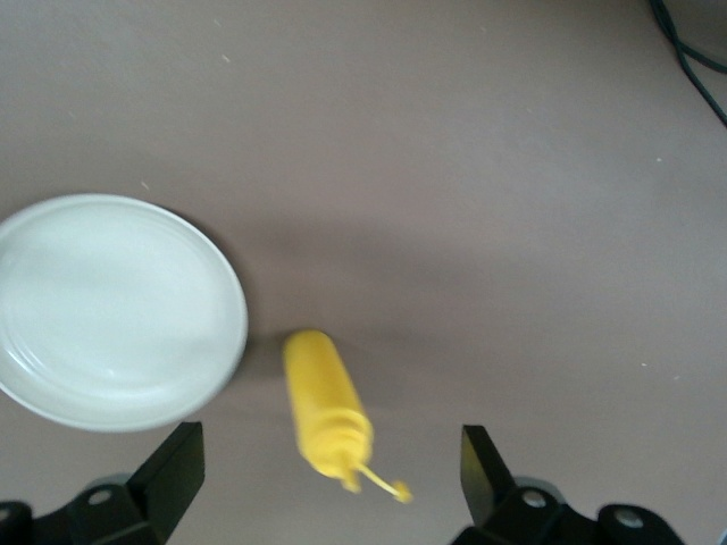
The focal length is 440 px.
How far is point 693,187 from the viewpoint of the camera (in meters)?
0.482

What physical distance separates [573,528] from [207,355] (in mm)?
343

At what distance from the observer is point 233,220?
0.368 m

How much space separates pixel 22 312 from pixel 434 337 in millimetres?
358

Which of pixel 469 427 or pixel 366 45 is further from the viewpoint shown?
pixel 366 45

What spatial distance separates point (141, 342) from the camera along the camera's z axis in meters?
0.373

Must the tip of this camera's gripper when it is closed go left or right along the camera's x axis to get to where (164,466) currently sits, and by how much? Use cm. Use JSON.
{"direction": "left", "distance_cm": 4.5}

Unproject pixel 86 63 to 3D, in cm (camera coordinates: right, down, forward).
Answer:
(-20.0, -15.1, 31.1)

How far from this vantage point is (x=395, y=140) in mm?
383

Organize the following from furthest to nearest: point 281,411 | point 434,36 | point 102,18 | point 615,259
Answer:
point 615,259, point 281,411, point 434,36, point 102,18

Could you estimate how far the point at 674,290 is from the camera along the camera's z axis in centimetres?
52.0

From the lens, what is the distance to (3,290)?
1.072 feet

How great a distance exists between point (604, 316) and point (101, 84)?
53.7 cm

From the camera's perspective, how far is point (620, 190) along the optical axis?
45.8 cm

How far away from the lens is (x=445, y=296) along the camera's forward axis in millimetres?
442

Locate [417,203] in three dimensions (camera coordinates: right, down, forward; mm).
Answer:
(47, -65, 405)

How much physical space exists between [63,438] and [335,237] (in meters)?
0.301

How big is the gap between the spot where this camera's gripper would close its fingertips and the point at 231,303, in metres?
0.237

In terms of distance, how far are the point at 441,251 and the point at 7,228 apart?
1.140ft

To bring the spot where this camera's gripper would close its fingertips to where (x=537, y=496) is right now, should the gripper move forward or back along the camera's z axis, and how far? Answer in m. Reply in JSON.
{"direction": "back", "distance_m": 0.061}

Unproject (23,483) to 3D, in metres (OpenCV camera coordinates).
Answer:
(-0.306, 0.186, 0.389)

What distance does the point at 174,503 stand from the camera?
0.126 meters

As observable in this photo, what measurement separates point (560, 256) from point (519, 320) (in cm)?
8.1

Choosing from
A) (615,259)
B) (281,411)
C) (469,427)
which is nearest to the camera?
(469,427)

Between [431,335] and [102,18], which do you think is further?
[431,335]

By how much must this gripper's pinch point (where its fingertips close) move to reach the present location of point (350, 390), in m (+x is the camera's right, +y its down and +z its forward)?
(-0.001, 0.027, 0.165)
